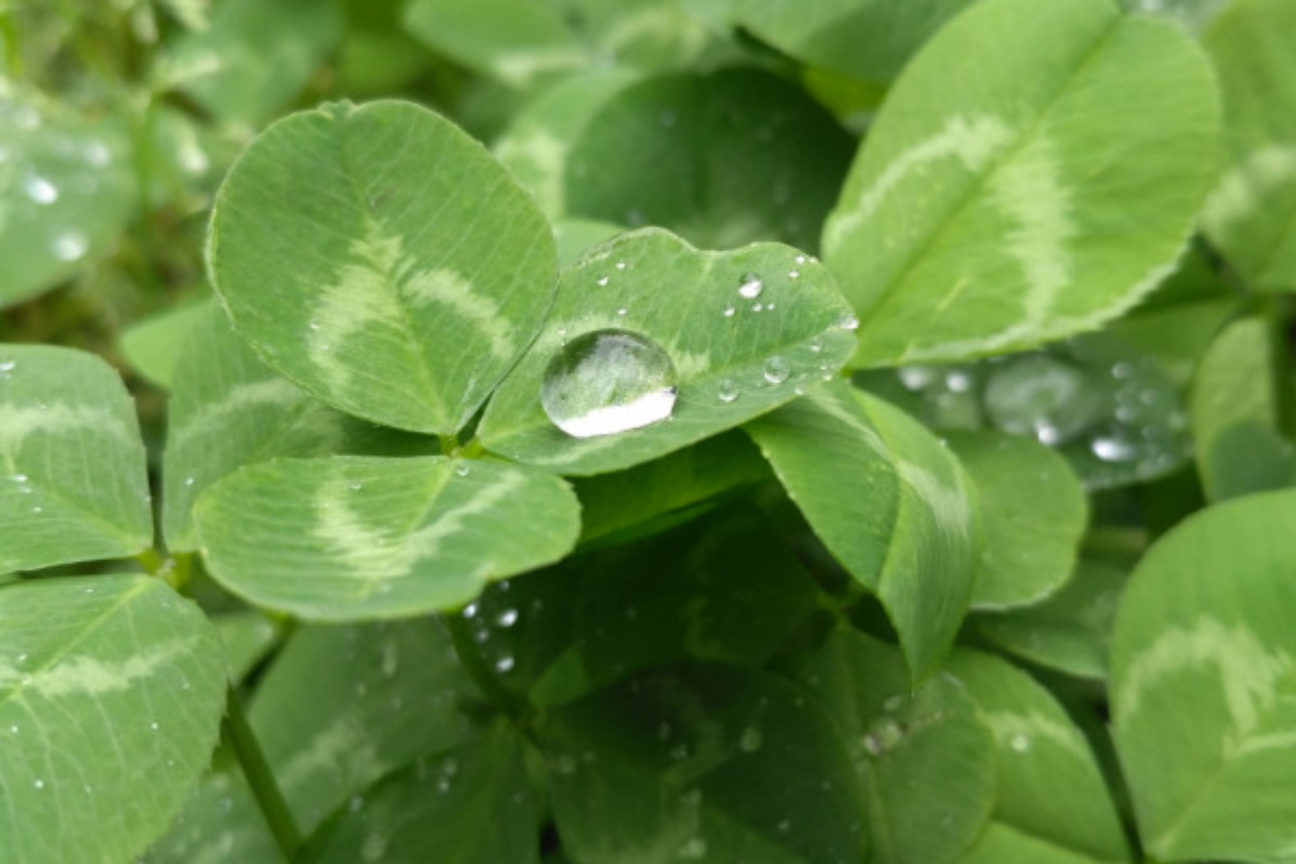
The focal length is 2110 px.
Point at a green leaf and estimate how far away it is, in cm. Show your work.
Location: (381, 534)
Edges: (204, 543), (575, 521)
Size in pixels = √((575 − 204)² + (543 − 521)²) = 372 px
True size ≈ 1.7 cm
Depth = focal length × true size / size in pixels = 2110 × 1.7 / 372 = 9.6 cm
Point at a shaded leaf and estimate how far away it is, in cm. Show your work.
Location: (882, 508)
Edges: (808, 394), (957, 629)
Size in pixels = √((957 − 808)² + (629 − 394)²) = 278 px
True size ≈ 1.4 cm
Depth = focal length × true size / size in pixels = 2110 × 1.4 / 278 = 10.6 cm
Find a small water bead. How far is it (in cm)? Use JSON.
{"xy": [608, 385], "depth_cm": 10.9}
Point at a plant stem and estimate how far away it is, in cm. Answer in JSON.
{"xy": [480, 668], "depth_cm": 11.8}
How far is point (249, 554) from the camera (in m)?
0.097
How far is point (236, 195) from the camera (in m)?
0.109
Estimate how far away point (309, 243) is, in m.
0.111
